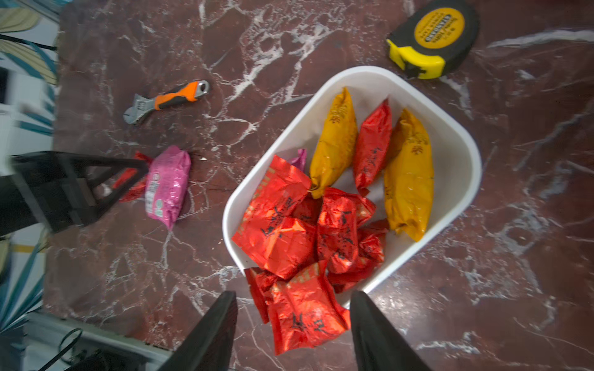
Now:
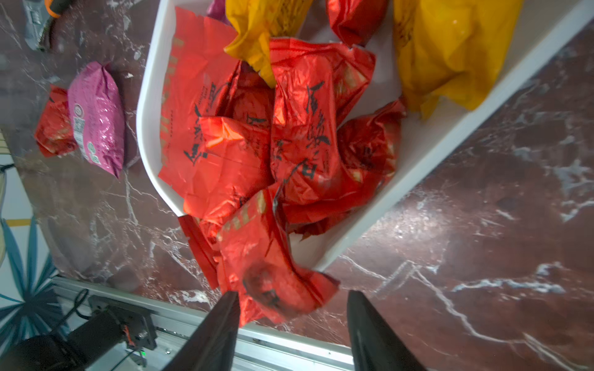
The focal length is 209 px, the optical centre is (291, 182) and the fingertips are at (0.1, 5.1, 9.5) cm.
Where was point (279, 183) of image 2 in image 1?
[326, 260]
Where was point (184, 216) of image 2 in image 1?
[247, 269]
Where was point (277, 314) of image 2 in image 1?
[317, 336]
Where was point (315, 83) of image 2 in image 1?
[345, 210]
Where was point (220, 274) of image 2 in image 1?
[270, 313]
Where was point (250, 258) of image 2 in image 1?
[309, 300]
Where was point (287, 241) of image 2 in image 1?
[330, 293]
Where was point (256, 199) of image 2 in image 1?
[313, 267]
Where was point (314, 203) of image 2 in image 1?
[342, 273]
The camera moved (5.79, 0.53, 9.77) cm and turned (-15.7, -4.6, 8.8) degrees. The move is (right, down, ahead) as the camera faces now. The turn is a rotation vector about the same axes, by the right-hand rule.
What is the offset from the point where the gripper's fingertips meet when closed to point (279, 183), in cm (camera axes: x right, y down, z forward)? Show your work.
Same point in image 1: (326, 260)
Lens distortion: small
Corrected for the turn = (326, 260) rotated by (15.7, 4.6, -8.8) degrees = (348, 193)
Parallax in x = 348 - 279 = 69 px
Pixels from centre = 348 - 291 = 57 px
Depth = (focal length * move right - pixels from centre * move ahead) / parallax = (209 * 5.79 - 57 * 9.77) / 69 = (1210.11 - 556.89) / 69 = 653.22 / 69 = 9.5 cm
Right of the camera = (x - centre x) * depth / focal length = (279 - 291) * 9.5 / 209 = -0.5 cm
Down from the camera = (y - centre y) * depth / focal length = (183 - 182) * 9.5 / 209 = 0.0 cm
From the fingertips = (right, down, depth) - fingertips = (-0.5, 0.0, 9.5) - (0.1, 5.1, 9.5) = (-0.6, -5.1, 0.0) cm
If I closed now, would that point be between the fingertips? no
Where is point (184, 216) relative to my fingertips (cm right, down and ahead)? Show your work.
Same point in image 1: (247, 269)
Lens distortion: small
Corrected for the turn = (247, 269) rotated by (15.7, 4.6, -8.8) degrees = (275, 211)
Parallax in x = 275 - 184 = 91 px
Pixels from centre = 275 - 291 = -16 px
Depth = (focal length * move right - pixels from centre * move ahead) / parallax = (209 * 5.79 - (-16) * 9.77) / 91 = (1210.11 - (-156.32)) / 91 = 1366.43 / 91 = 15.0 cm
Right of the camera ≈ -7.6 cm
Down from the camera ≈ 2.3 cm
From the fingertips = (right, down, depth) - fingertips = (-7.6, 2.3, 15.0) - (0.1, 5.1, 9.5) = (-7.7, -2.8, 5.5) cm
If I closed now, would that point be between the fingertips? no
